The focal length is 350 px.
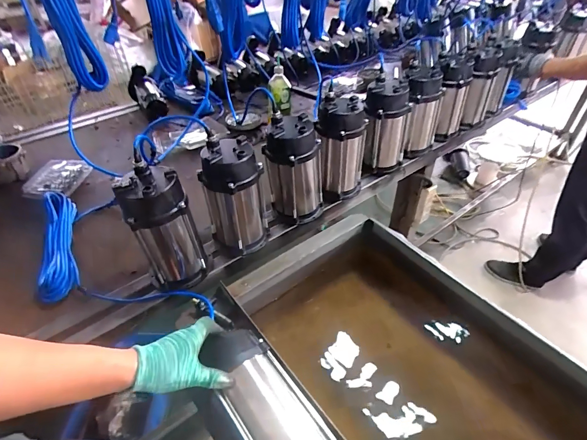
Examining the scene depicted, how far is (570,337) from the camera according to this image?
4.912 feet

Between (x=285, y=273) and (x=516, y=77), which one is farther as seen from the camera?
(x=516, y=77)

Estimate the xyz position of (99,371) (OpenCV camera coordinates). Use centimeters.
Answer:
(-23.2, 18.1, 41.7)

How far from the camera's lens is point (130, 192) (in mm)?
632

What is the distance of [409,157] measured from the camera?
1.112 m

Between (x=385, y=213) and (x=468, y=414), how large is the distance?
1.445 metres

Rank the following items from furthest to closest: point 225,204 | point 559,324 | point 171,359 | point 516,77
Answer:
point 559,324 → point 516,77 → point 225,204 → point 171,359

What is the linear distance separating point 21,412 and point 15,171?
95.7 centimetres

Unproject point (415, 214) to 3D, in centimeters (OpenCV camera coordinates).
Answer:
(46.1, -2.0, 131.9)

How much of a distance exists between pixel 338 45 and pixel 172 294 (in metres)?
1.416

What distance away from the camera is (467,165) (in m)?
2.212

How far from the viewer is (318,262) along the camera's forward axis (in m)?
0.882

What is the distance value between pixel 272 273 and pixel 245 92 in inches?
34.66

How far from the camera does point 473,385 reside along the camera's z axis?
0.767m

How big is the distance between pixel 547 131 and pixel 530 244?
891mm

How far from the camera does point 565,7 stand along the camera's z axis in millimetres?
1233

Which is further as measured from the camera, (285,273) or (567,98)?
(567,98)

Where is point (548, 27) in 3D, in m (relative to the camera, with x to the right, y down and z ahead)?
(0.896, -0.679, 1.228)

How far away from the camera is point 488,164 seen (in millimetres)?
2113

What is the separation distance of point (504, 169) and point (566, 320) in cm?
89.5

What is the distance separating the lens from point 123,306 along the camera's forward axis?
755mm

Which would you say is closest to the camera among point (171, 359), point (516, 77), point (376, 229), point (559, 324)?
point (171, 359)

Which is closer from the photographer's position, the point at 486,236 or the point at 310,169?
the point at 310,169
